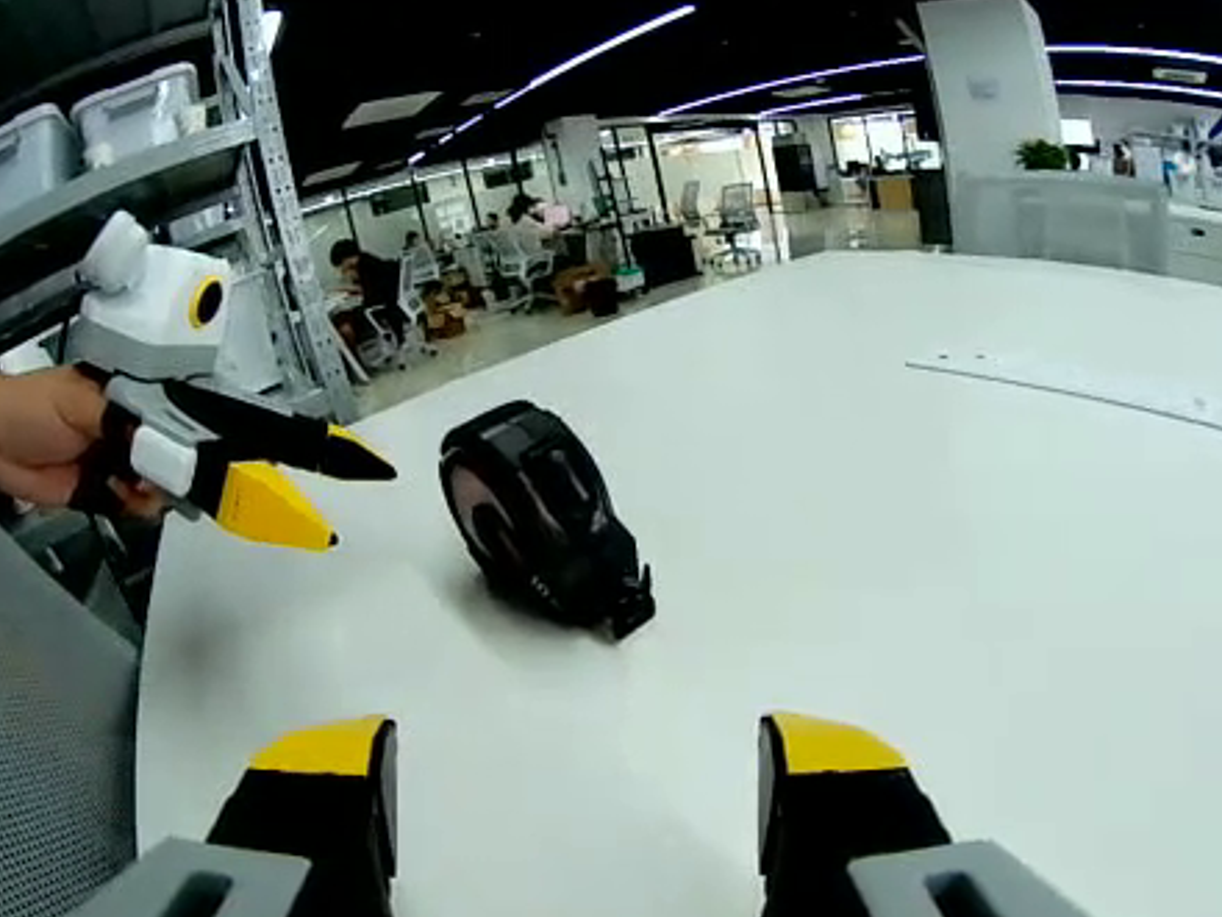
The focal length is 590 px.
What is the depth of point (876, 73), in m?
4.272
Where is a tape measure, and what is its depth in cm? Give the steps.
Location: (540, 498)
Edge pixels: (484, 412), (592, 628)
Span in pixels = sqrt((592 - 484)**2 + (628 - 412)**2) = 241 px
Physical span ~ 10.0 cm
Depth = focal length * physical span / span in pixels = 590 * 10.0 / 241 = 24.5 cm
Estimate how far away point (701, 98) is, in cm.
491.2
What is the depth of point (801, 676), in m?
0.185
